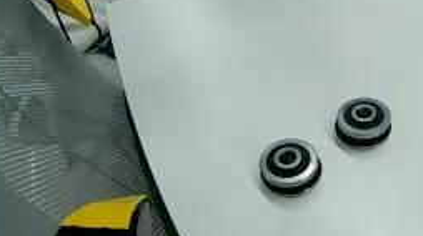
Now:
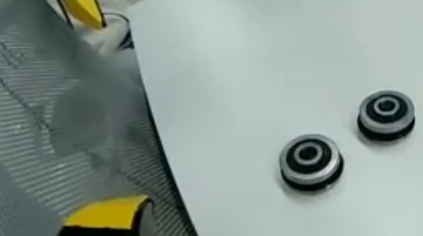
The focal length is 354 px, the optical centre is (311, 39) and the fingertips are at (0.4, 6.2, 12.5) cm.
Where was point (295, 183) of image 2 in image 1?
[275, 186]
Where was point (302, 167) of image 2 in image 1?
[281, 170]
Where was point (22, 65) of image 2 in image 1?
[7, 60]
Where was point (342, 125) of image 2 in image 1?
[320, 130]
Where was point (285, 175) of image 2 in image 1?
[265, 178]
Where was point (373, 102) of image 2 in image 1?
[351, 108]
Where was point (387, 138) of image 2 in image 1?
[364, 144]
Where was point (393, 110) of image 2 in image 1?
[371, 117]
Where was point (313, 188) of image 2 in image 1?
[293, 192]
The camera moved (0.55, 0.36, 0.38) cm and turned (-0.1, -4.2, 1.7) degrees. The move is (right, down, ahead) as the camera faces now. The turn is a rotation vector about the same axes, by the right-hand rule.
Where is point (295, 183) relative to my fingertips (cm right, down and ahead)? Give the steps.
Match in image 1: (275, 186)
Lens distortion: too large to triangulate
Depth ≈ 21.8 cm
Right of the camera ≈ -1.1 cm
Down from the camera ≈ 9.4 cm
Offset = (right, down, depth) - fingertips = (-1.1, 9.4, 21.8) - (0.4, 6.2, 12.5) = (-1.5, 3.2, 9.3) cm
Would the fingertips close on that exact spot? no
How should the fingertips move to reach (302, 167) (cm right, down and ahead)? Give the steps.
Match in image 1: (281, 170)
Lens distortion: too large to triangulate
Depth ≈ 22.1 cm
Right of the camera ≈ -0.6 cm
Down from the camera ≈ 8.4 cm
Offset = (right, down, depth) - fingertips = (-0.6, 8.4, 22.1) - (0.4, 6.2, 12.5) = (-1.0, 2.2, 9.6) cm
Would the fingertips close on that exact spot? no
